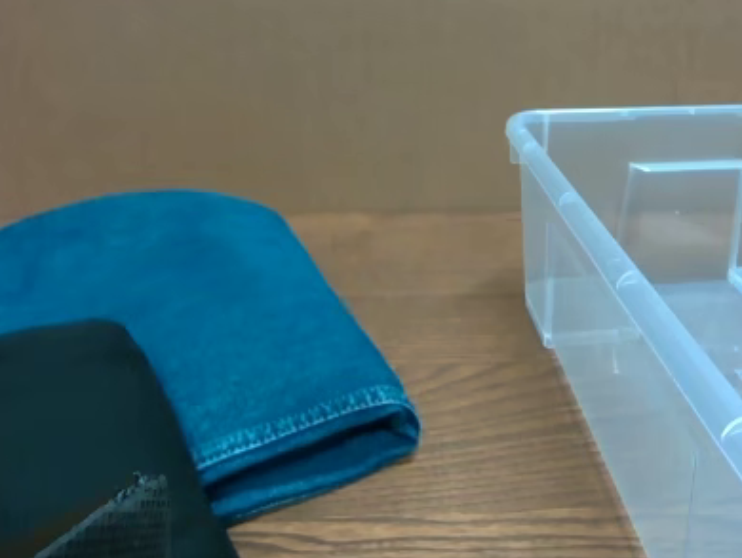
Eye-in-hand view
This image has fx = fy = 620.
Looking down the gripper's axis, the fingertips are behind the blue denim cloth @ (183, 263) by 11.8 in.
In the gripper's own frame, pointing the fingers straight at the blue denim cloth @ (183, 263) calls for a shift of 7.2 in to the left and 3.5 in down.
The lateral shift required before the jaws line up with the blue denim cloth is 7.2 in to the left.
